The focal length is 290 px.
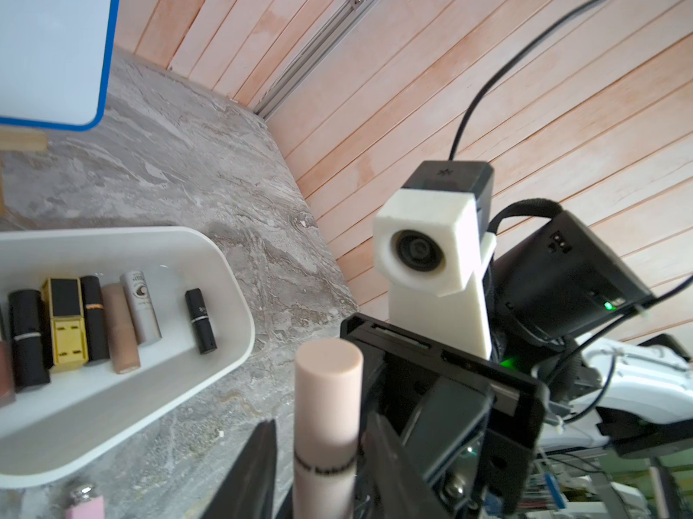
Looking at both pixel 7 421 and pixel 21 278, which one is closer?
pixel 7 421

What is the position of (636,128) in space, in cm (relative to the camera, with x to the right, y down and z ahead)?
(51.1, -21.8, 57.0)

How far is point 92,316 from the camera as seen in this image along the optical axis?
0.245 metres

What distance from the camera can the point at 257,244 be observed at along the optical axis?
1.712 feet

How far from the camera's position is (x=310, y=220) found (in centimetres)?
74.8

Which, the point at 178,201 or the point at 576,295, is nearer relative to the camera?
the point at 576,295

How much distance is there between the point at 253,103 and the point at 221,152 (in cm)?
27.7

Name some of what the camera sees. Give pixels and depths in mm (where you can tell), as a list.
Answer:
- pale pink lipstick (327, 405)
- white storage box (202, 242): 335 mm

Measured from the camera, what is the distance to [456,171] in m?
0.121

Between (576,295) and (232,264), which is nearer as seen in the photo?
(576,295)

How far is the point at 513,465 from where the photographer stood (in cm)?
11.7

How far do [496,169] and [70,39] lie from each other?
68.5 centimetres

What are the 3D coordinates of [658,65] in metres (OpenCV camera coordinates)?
(0.527, -0.309, 0.551)

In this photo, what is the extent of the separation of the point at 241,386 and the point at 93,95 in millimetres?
327

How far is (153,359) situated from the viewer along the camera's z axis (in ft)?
0.956

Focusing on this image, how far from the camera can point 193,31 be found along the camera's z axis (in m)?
0.516

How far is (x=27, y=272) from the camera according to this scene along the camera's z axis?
0.717 ft

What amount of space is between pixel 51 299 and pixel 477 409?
31.8cm
